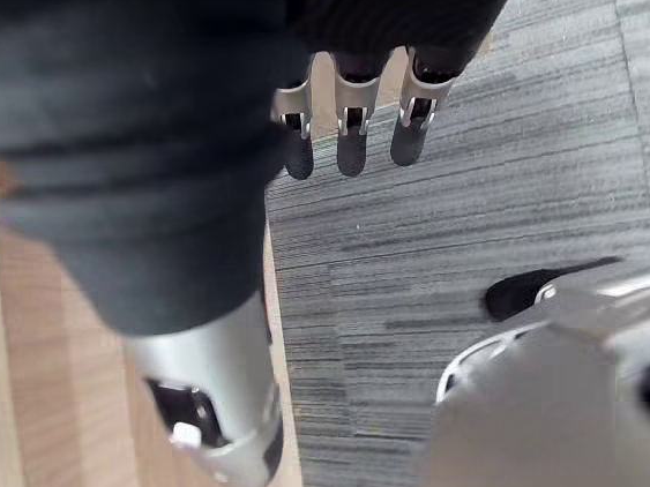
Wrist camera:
[INFO] depth at the point at <349, 312>: 0.63 meters
[INFO] Distance (the point at <628, 55>, the point at <533, 59>): 0.12 meters
[INFO] true distance the point at <610, 117> to the point at <282, 235>: 0.53 meters
[INFO] range to the point at <533, 59>: 0.53 meters
[INFO] the point at <261, 313> to the point at <349, 312> straight line: 0.56 meters
